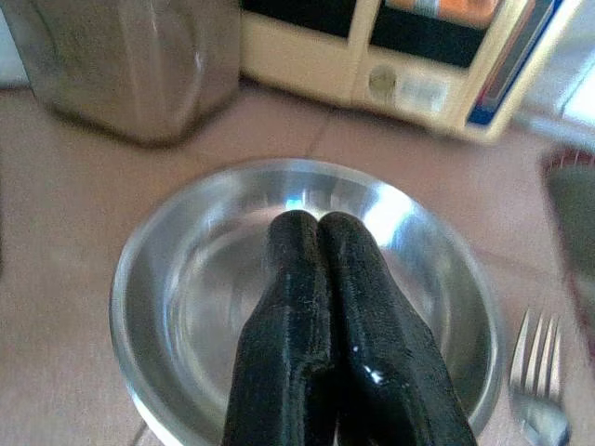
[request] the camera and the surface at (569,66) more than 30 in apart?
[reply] No
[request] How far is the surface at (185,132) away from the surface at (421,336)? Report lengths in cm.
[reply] 22.6 cm
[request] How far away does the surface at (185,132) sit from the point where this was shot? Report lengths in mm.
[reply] Around 249 mm.
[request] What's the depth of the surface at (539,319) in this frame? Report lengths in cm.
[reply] Roughly 20.9 cm from the viewpoint.
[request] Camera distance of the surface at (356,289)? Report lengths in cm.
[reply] It's roughly 6.6 cm from the lens.
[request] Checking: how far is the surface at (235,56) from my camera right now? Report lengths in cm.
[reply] The camera is 26.6 cm from the surface at (235,56).
